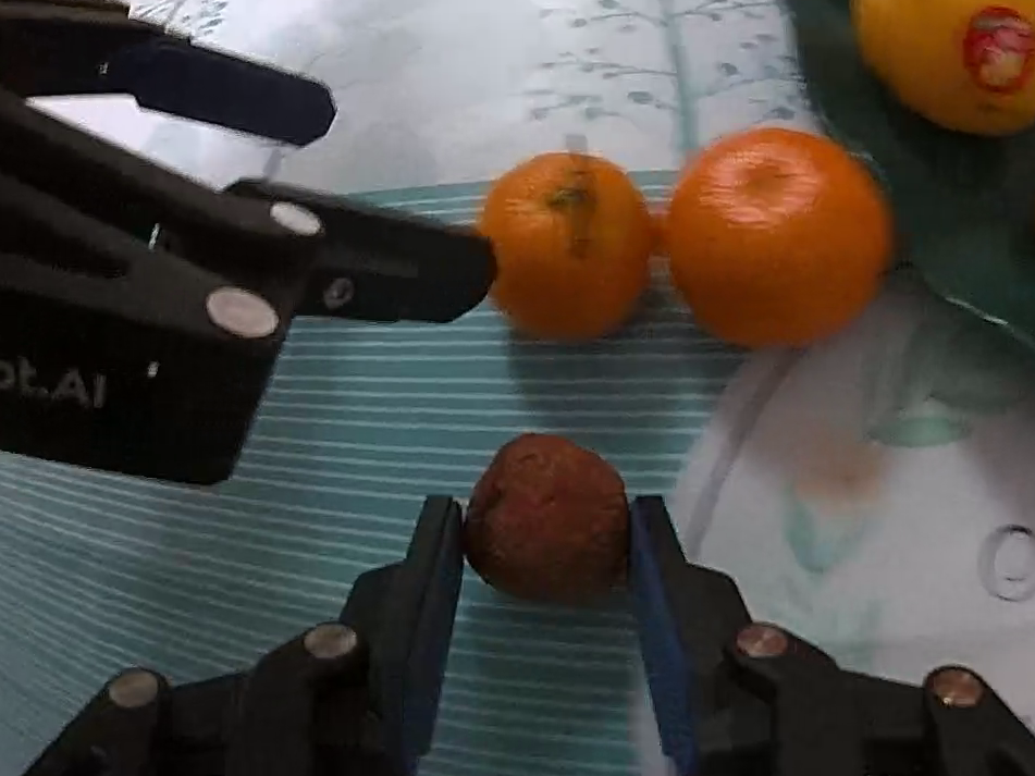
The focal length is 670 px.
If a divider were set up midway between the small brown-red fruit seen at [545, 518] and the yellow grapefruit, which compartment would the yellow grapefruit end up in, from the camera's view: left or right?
right
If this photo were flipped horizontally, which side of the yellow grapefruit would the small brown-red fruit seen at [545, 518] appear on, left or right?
right
